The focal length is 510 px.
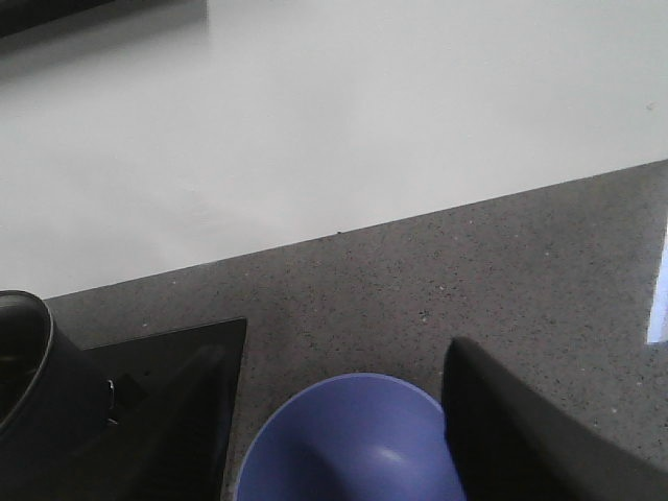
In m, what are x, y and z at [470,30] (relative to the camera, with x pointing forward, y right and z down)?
(0.455, 0.117, -0.185)

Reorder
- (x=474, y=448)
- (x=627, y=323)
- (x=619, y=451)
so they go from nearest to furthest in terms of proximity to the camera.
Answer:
(x=619, y=451), (x=474, y=448), (x=627, y=323)

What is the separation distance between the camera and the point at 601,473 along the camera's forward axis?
65 mm

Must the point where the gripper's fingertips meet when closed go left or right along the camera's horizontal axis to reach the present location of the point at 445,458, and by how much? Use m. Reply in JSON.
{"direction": "right", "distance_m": 0.075}

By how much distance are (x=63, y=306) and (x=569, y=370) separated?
1.881 feet

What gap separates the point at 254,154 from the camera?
53.0cm

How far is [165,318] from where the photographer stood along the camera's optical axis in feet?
1.879

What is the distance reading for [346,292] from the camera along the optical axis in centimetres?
52.6

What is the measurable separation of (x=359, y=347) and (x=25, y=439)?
0.264 metres

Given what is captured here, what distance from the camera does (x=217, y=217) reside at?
0.582 m

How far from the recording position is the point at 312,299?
20.99 inches

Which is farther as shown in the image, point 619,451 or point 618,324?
point 618,324

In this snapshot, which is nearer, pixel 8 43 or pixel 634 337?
pixel 634 337

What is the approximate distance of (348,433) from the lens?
38.4cm

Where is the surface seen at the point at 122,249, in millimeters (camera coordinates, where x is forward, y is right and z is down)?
(611, -256, 12)

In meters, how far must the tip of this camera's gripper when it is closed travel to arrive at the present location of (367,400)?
0.273

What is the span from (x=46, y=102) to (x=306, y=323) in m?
0.326

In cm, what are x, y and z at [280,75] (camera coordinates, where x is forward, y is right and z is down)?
(47.8, -5.4, -15.3)

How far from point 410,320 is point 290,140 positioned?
0.216 meters

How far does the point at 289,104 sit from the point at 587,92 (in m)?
0.286

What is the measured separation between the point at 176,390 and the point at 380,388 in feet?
0.965

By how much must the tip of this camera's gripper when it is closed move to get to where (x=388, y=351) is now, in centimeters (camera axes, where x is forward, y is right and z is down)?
(34.3, 4.5, 6.9)

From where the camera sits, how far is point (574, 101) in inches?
19.68

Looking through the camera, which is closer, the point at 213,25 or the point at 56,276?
the point at 213,25

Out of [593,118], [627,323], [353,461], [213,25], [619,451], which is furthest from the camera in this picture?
[593,118]

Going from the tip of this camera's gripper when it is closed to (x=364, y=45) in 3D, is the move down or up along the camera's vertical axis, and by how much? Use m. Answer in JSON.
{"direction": "up", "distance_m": 0.207}

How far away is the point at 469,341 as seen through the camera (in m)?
0.109
